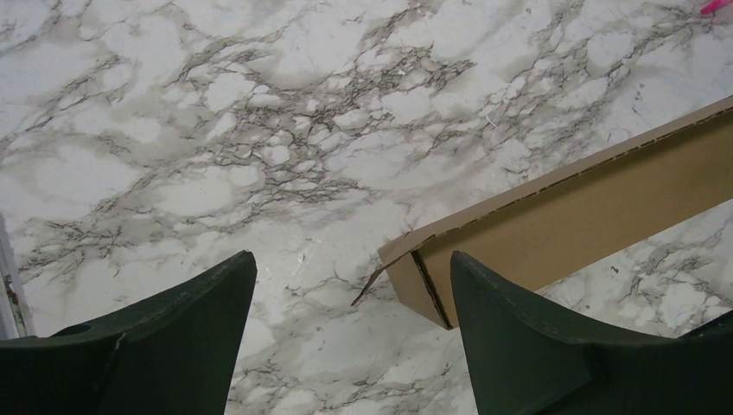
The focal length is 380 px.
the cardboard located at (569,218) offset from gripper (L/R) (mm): right by 130
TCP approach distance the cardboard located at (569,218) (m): 0.061
